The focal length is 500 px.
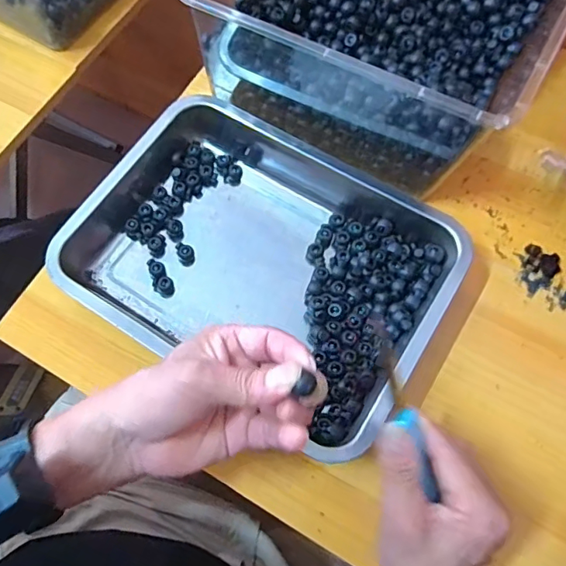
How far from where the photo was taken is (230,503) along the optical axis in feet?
1.54

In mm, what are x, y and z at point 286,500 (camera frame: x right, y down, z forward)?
(0, 176, 409)

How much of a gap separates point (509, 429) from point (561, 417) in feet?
0.15

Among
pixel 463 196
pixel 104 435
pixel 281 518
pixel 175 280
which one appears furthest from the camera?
pixel 463 196

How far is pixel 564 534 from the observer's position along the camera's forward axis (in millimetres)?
422

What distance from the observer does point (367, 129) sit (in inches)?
18.38

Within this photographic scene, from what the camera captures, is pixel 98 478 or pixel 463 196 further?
pixel 463 196

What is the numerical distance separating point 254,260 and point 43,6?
37.3 centimetres

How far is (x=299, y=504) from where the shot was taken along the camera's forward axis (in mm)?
408

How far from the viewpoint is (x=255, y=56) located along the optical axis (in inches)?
19.21

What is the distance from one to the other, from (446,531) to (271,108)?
1.277 ft

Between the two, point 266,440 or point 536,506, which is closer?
point 266,440

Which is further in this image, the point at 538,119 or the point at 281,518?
the point at 538,119

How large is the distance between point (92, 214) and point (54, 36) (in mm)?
267

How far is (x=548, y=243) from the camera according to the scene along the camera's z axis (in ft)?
1.70

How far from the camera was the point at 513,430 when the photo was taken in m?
0.45

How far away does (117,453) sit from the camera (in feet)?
0.98

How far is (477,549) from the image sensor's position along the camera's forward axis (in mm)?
316

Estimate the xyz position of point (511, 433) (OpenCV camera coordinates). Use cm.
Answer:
(18.3, 12.5, 44.5)

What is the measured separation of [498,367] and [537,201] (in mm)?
180

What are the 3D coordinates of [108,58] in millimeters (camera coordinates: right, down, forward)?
(-377, -479, 1043)

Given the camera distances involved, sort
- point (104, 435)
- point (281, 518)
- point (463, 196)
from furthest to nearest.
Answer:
point (463, 196)
point (281, 518)
point (104, 435)

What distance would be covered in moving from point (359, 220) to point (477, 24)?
9.06 inches
